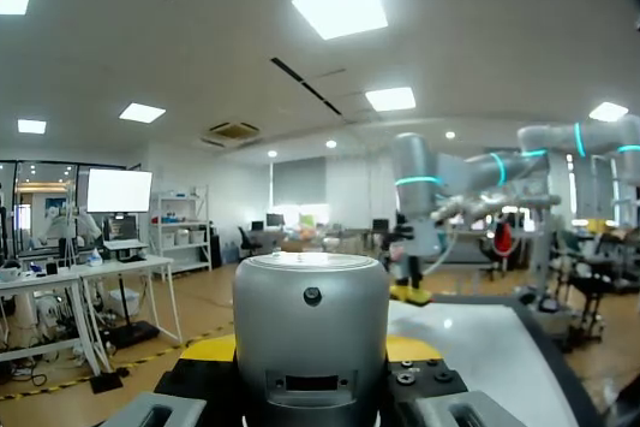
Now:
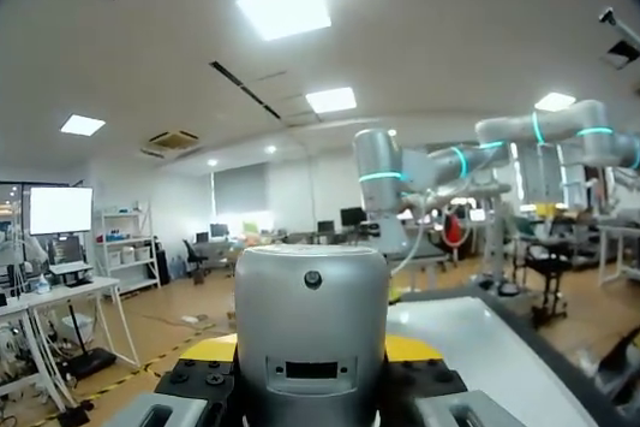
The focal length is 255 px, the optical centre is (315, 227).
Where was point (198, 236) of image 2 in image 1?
[254, 224]
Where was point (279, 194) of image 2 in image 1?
[337, 188]
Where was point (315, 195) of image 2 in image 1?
[372, 192]
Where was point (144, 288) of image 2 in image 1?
[195, 269]
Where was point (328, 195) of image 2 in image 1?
[385, 193]
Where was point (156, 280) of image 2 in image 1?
[208, 263]
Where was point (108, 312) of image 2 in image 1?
[157, 289]
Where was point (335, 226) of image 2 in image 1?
[389, 225]
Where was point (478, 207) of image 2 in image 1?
[530, 217]
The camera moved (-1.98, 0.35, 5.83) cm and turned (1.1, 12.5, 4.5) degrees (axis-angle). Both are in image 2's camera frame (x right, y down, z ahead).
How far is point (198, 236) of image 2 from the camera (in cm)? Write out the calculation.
Same point in image 1: (254, 224)
Lens distortion: too large to triangulate
Depth ≈ 541.7 cm
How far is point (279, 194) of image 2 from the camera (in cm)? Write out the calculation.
Same point in image 1: (337, 188)
Lens distortion: small
Corrected for the turn = (337, 188) rotated by (-1.1, -12.5, -4.5) degrees = (278, 193)
Shift in x = 278 - 279 = -1 px, too small to triangulate
Depth ≈ 532.8 cm
